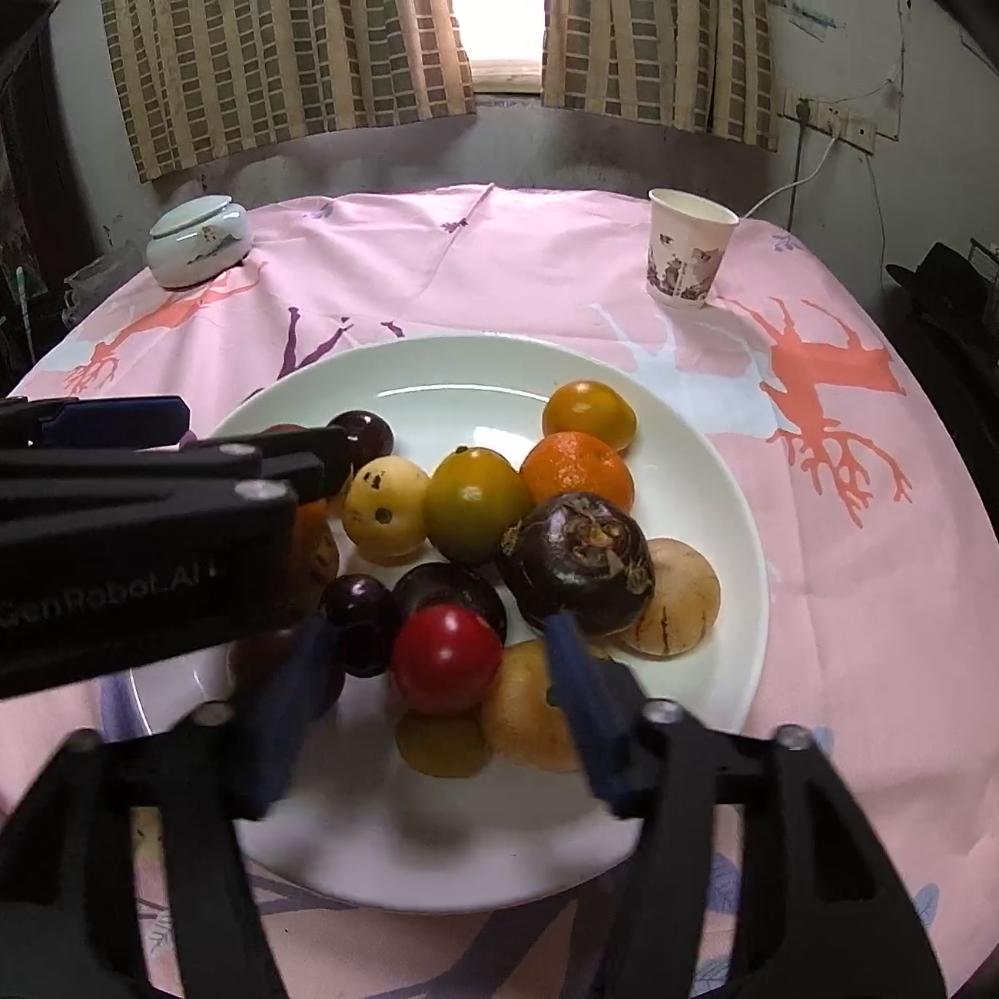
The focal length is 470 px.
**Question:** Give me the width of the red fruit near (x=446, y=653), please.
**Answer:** Roughly 29 mm.

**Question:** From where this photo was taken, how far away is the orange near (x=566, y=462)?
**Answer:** Roughly 168 mm.

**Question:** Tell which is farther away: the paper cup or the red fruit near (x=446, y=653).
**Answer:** The paper cup.

